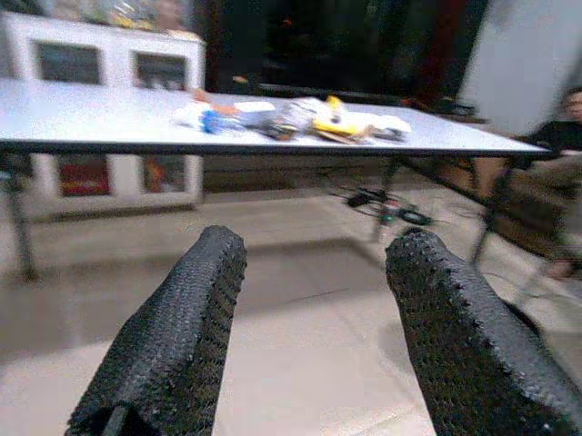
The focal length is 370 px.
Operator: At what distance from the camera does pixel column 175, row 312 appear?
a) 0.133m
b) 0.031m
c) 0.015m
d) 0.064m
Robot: d
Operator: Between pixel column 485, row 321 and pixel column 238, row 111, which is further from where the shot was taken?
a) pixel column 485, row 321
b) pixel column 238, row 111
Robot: b
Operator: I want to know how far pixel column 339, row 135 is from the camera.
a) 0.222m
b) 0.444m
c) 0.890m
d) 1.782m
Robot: c
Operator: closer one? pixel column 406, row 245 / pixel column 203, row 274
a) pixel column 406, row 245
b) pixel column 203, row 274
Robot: b
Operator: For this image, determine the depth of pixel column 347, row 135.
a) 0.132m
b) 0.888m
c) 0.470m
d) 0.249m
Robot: b
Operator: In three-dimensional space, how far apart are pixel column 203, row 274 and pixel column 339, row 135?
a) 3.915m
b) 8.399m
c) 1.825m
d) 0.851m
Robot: d
